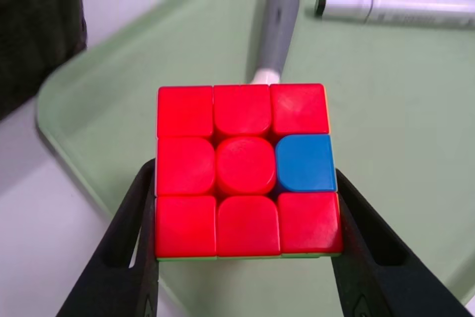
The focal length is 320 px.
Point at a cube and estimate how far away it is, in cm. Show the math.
Location: (243, 169)
Edge pixels: (155, 174), (334, 169)
Span in pixels = sqrt((334 - 155)**2 + (174 - 169)**2) = 179 px
Real span ~ 6.0 cm
Depth = focal length * real span / span in pixels = 320 * 6.0 / 179 = 10.7 cm
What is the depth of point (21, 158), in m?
0.214
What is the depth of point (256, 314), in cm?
17.5
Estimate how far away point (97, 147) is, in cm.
21.2
